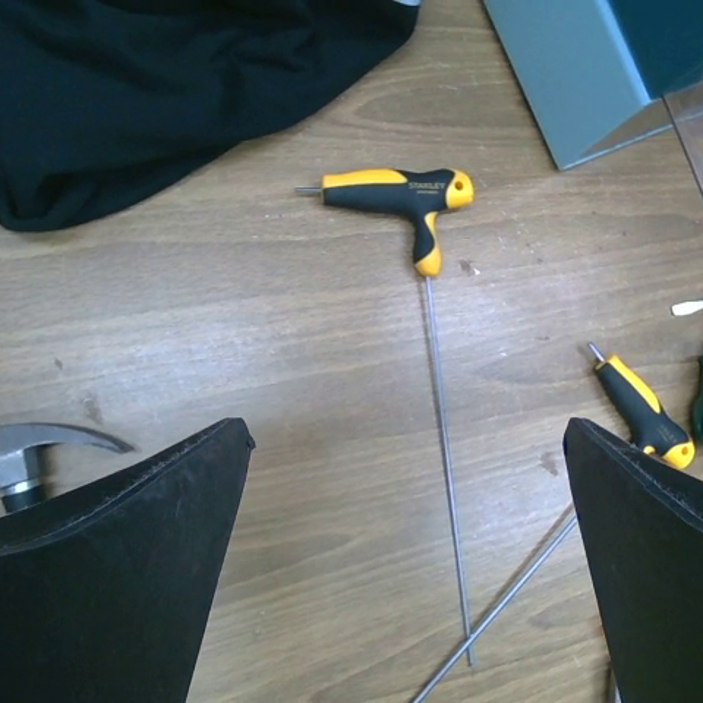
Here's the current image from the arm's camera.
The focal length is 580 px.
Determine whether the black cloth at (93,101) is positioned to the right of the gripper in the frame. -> Nope
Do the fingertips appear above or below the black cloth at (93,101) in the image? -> Below
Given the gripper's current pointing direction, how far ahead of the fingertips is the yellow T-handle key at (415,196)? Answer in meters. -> ~0.165 meters
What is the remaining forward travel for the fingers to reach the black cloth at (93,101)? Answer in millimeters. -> ~144 millimeters
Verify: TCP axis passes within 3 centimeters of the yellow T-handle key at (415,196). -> Nope
